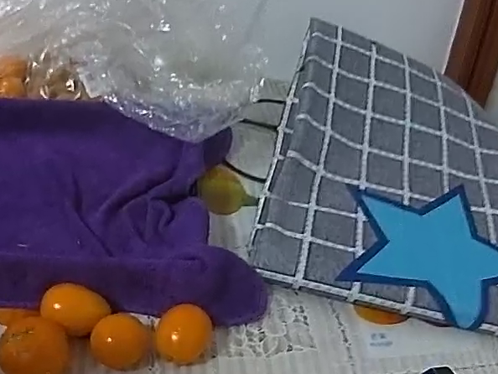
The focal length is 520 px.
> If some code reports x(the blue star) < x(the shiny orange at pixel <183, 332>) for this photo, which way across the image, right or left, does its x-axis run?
left
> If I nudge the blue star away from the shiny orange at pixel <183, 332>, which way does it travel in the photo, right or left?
right
